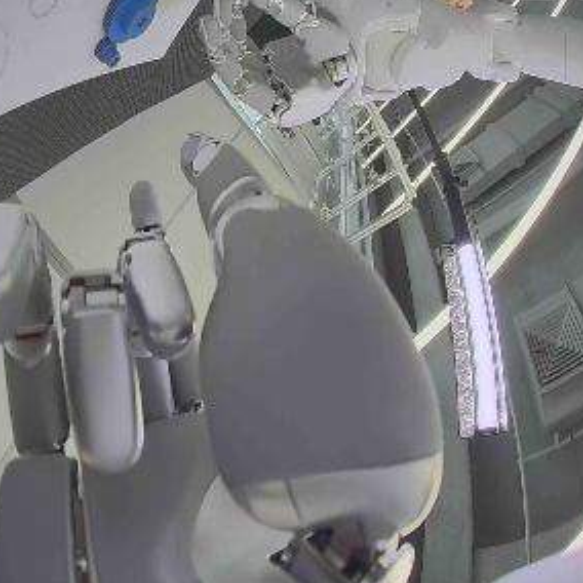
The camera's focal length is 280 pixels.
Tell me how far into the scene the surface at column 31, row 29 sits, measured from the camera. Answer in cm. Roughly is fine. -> Somewhere near 9 cm.
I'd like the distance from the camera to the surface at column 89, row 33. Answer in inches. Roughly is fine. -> 6 in from the camera.
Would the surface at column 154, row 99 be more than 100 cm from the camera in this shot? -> no
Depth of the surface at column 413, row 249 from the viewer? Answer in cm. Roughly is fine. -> Its depth is about 261 cm.
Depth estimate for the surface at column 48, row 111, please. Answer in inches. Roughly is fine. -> I'd estimate 7 in.
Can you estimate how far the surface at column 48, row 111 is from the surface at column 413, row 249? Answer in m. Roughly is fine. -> 2.83 m
